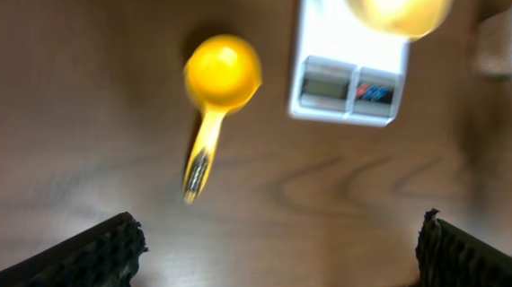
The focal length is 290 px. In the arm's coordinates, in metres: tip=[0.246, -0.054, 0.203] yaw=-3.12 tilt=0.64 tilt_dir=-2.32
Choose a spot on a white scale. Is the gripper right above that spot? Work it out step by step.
White scale: at (348, 73)
Spot straight below the gripper: (181, 162)
Offset right in the picture ≈ 0.179 m
Offset up in the picture ≈ 0.098 m
Picture right, in the arm's axes = (cos(yaw), sin(yaw)) = (cos(-3.12), sin(-3.12)) = (-1.000, -0.022)
Picture up, in the arm's axes = (-sin(yaw), cos(yaw)) = (0.022, -1.000)
Move = offset right × picture right + offset up × picture up = 0.179 × (-1.000, -0.022) + 0.098 × (0.022, -1.000) = (-0.177, -0.102) m
New position = tip + move = (0.246, -0.054) + (-0.177, -0.102) = (0.069, -0.156) m
Length of the move = √((-0.177)² + (-0.102)²) = 0.204 m
Lined up (within 0.02 m)? 0.204 ≥ 0.02, so no
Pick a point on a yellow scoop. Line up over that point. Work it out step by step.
Yellow scoop: at (221, 72)
Spot straight below the gripper: (181, 162)
Offset right in the picture ≈ 0.032 m
Offset up in the picture ≈ 0.086 m
Picture right, in the arm's axes = (cos(yaw), sin(yaw)) = (cos(-3.12), sin(-3.12)) = (-1.000, -0.022)
Picture up, in the arm's axes = (-sin(yaw), cos(yaw)) = (0.022, -1.000)
Move = offset right × picture right + offset up × picture up = 0.032 × (-1.000, -0.022) + 0.086 × (0.022, -1.000) = (-0.030, -0.087) m
New position = tip + move = (0.246, -0.054) + (-0.030, -0.087) = (0.216, -0.141) m
Length of the move = √((-0.030)² + (-0.087)²) = 0.092 m
Lined up already (within 0.02 m)? 0.092 ≥ 0.02, so no
